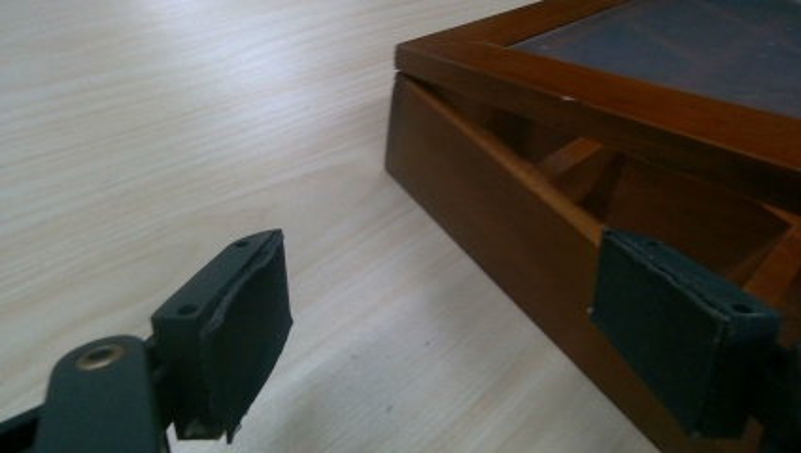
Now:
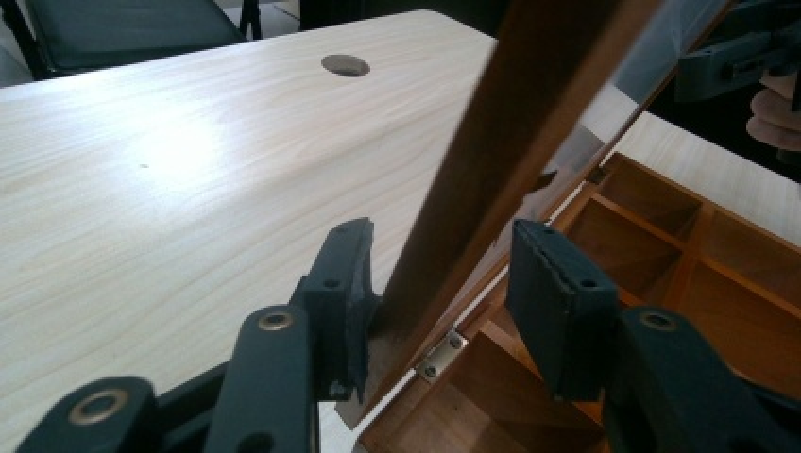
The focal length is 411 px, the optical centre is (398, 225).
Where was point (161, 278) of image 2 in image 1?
[242, 36]
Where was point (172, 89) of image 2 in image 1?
out of view
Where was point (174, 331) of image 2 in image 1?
[250, 67]
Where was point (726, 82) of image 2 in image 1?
moved
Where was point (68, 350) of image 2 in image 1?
[171, 66]
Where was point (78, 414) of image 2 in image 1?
on the gripper
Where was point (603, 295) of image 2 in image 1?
on the gripper
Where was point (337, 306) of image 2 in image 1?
on the gripper
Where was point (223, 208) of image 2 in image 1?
[297, 0]
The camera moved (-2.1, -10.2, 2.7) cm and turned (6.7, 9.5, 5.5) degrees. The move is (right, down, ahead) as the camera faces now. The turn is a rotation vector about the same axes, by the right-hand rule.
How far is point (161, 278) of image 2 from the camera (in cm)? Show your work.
Same point in image 1: (242, 36)
Lens distortion: small
Without the rotation = (242, 36) rotated by (-6.7, -9.5, -5.5) degrees = (151, 98)
Parallax in y = 98 - 278 = -180 px
Pixels from centre = 98 - 225 = -127 px
Depth = (focal length * move down - pixels from centre * move ahead) / parallax = (411 * (-10.2) - (-127) * 2.7) / (-180) = (-4192.2 - (-342.9)) / (-180) = -3849.3 / (-180) = 21.4 cm
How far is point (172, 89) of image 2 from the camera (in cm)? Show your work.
Same point in image 1: out of view, so can't triangulate
Estimated depth: about 33.3 cm
